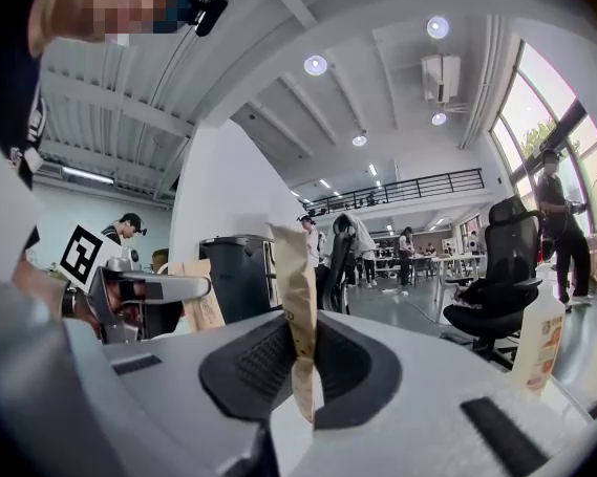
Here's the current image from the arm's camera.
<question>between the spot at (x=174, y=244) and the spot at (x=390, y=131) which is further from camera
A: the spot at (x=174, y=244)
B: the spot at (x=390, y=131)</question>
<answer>B: the spot at (x=390, y=131)</answer>
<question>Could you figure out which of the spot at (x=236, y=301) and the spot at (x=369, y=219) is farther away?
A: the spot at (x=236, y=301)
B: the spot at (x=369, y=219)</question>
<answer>B: the spot at (x=369, y=219)</answer>
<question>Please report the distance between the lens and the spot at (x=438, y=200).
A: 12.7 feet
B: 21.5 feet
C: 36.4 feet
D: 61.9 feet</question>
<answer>A: 12.7 feet</answer>
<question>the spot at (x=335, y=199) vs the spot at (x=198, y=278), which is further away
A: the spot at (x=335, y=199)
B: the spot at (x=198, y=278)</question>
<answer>A: the spot at (x=335, y=199)</answer>
